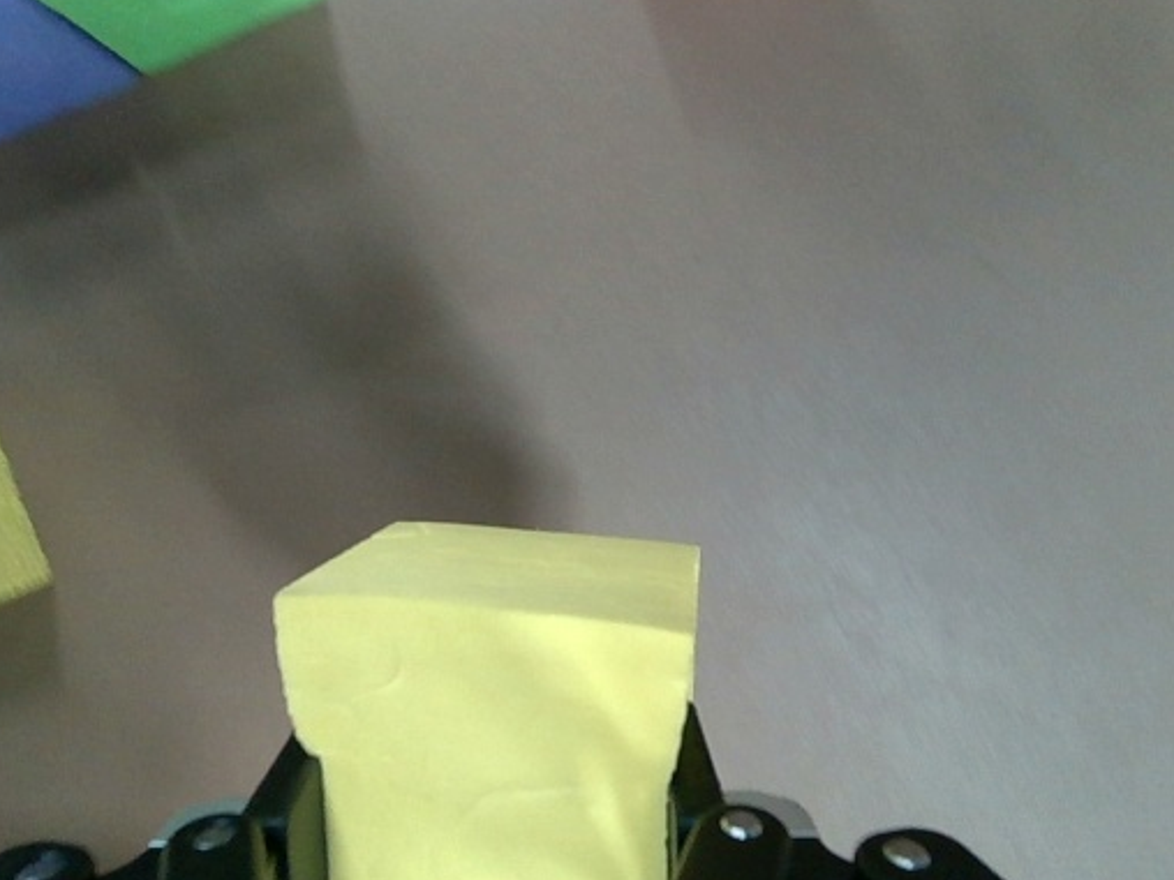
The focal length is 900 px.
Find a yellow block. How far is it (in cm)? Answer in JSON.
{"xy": [491, 682], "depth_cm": 13.2}
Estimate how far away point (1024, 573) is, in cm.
26.2
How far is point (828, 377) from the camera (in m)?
0.26
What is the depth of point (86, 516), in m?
0.27
